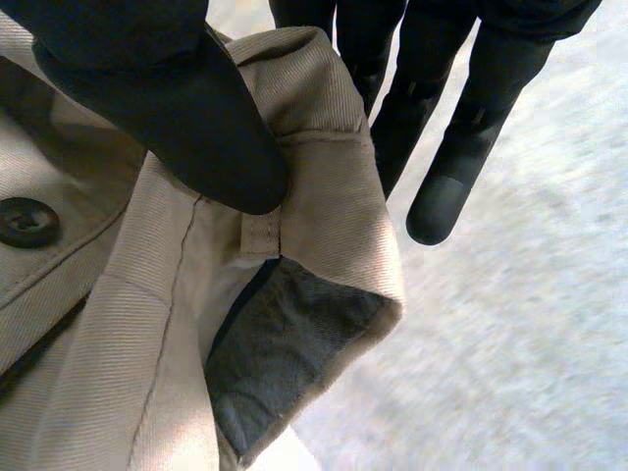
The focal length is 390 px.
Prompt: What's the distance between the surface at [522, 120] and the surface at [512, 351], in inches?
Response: ~14.0 in

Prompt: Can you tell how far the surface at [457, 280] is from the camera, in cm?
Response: 60.6 cm or so.

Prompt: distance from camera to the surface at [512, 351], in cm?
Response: The surface at [512, 351] sits about 58.4 cm away.

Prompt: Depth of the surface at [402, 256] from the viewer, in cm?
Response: Estimated at 62.7 cm.

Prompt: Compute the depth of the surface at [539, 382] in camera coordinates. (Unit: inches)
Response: 22.6 in from the camera.

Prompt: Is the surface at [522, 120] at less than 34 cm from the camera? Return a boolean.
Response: false

